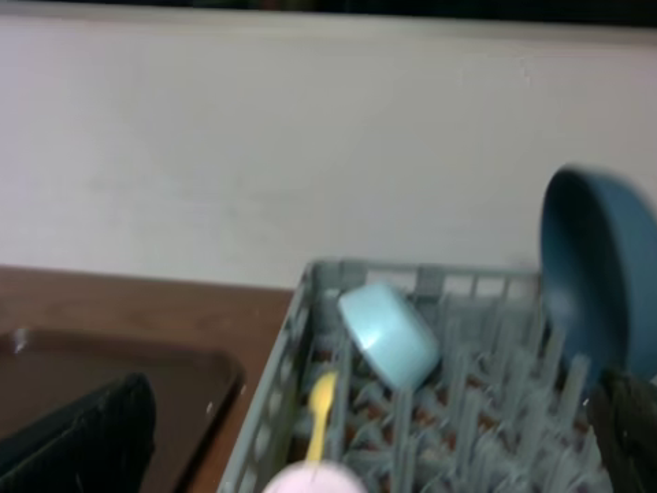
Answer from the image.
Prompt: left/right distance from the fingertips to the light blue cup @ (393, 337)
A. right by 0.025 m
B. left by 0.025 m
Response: A

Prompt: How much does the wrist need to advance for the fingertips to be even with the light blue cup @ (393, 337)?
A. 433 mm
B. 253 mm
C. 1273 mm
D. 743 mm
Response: B

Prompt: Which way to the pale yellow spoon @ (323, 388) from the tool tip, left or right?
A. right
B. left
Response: B

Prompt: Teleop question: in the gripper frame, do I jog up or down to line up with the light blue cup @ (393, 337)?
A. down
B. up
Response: A

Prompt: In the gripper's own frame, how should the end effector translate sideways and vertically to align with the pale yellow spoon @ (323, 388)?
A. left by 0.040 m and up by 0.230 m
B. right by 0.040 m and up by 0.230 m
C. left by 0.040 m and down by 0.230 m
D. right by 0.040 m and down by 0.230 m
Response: C

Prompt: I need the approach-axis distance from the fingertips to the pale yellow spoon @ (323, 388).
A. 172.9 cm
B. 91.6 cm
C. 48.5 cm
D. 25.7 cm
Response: D

